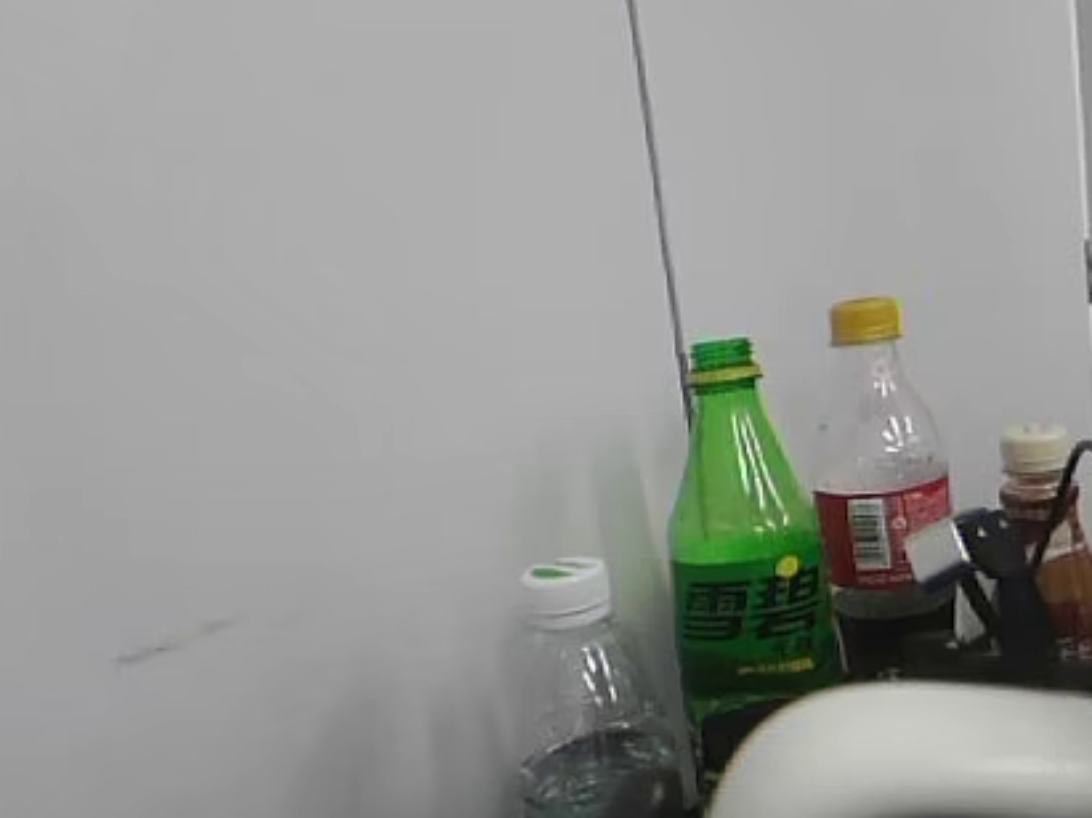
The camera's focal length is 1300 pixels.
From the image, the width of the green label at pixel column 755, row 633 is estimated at 59 mm.
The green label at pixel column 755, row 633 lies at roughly 504 mm from the camera.
